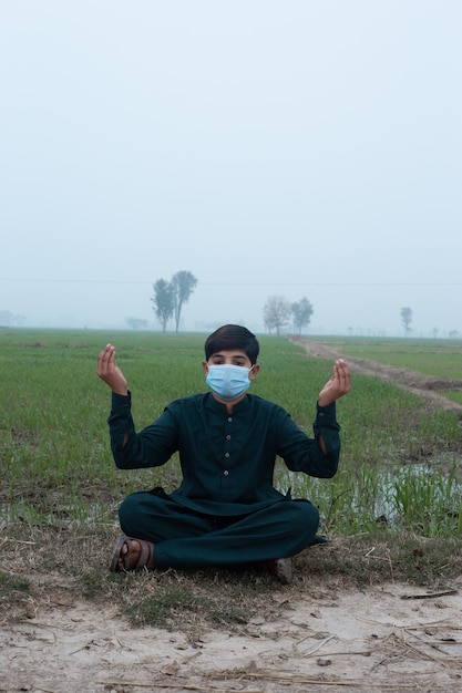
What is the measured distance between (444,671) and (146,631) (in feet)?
3.63

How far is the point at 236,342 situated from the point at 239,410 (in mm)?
345

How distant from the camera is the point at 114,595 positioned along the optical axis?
303 cm

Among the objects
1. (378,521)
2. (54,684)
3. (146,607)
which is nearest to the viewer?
(54,684)

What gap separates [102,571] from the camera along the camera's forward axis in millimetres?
3262

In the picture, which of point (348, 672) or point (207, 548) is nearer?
point (348, 672)

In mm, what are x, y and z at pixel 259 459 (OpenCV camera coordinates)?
(142, 558, 3439)

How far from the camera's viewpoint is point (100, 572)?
324 centimetres

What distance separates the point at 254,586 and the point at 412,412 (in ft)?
25.0

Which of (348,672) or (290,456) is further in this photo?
(290,456)

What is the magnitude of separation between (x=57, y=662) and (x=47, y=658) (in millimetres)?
53

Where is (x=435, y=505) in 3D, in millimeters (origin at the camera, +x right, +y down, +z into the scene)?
(1367, 1060, 4664)

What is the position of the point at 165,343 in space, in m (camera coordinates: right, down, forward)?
(-4.26, -0.18, 45.59)

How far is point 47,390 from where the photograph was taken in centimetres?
1119

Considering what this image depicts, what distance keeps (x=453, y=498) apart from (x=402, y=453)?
2.24 m

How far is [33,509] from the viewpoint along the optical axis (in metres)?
4.56

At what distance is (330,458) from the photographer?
3.20 meters

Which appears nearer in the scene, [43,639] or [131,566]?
[43,639]

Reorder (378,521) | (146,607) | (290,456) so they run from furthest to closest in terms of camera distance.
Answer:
(378,521) > (290,456) > (146,607)

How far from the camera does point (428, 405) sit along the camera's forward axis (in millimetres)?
11234

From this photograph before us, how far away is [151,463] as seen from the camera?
3432 mm

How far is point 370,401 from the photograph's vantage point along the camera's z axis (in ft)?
36.8

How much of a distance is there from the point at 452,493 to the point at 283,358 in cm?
2227
